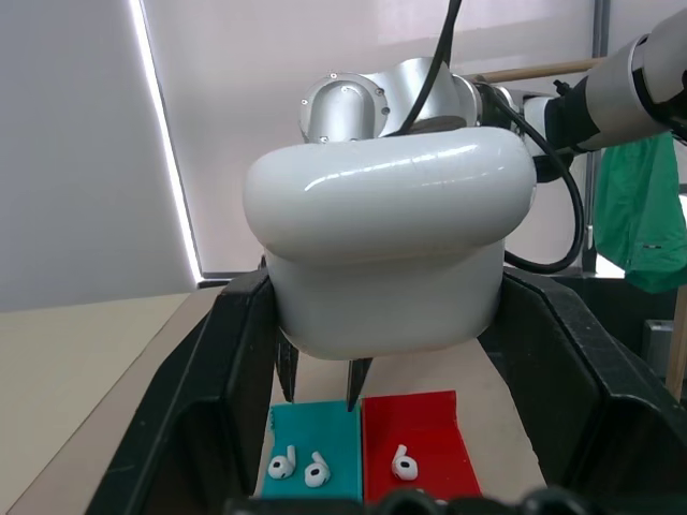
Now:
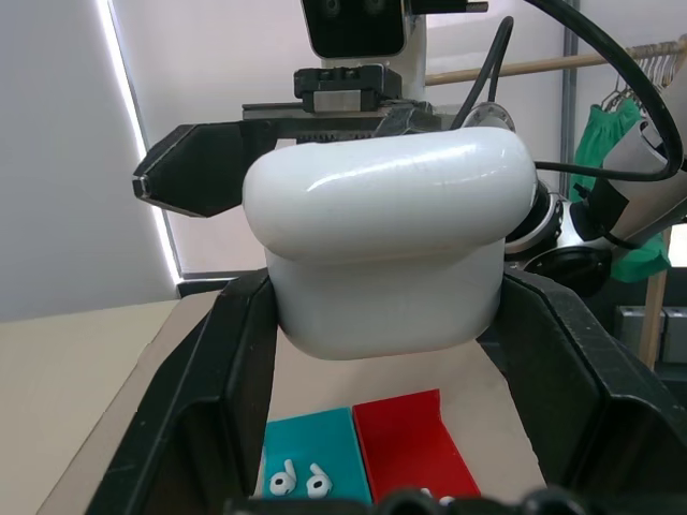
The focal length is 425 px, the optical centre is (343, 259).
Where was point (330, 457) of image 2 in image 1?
[331, 447]
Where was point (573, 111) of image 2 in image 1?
hidden
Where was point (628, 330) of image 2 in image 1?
[656, 346]
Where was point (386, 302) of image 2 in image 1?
moved
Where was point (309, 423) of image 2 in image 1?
[313, 412]
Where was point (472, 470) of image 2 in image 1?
[477, 467]
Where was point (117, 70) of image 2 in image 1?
[148, 73]
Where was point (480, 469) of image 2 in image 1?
[485, 466]
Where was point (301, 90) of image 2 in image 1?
moved
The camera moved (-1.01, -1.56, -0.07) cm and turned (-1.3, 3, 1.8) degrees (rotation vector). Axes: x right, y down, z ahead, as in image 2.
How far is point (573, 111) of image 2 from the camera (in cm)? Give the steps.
In image 1: hidden, so can't triangulate
Depth by eye ≈ 93.1 cm
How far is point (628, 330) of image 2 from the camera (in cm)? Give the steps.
In image 1: (656, 346)
Lens distortion: small
Without the rotation = (656, 346) rotated by (1.3, -3, -1.8) degrees = (624, 324)
Shift in y = 324 - 330 = -6 px, too small to triangulate
Depth by eye ≈ 94.0 cm
